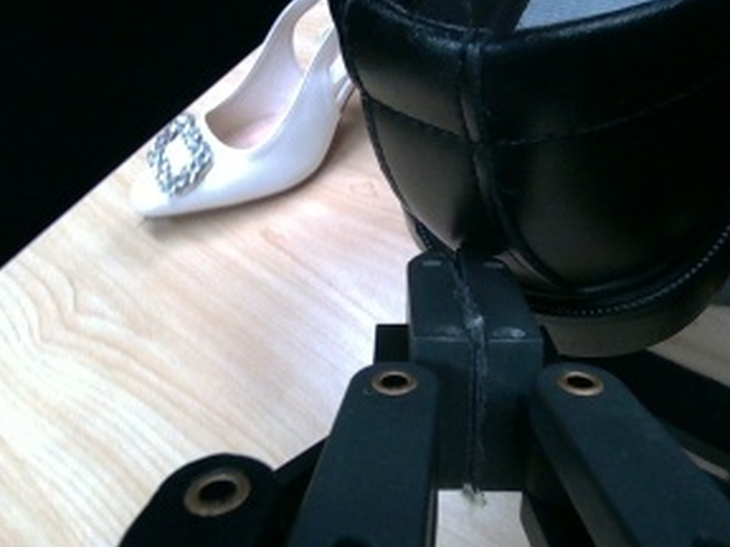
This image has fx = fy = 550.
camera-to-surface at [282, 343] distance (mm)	301
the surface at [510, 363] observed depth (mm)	81
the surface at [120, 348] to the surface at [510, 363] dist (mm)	303
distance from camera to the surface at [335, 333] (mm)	294
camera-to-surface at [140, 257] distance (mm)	375
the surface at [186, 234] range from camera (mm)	374
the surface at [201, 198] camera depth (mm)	353
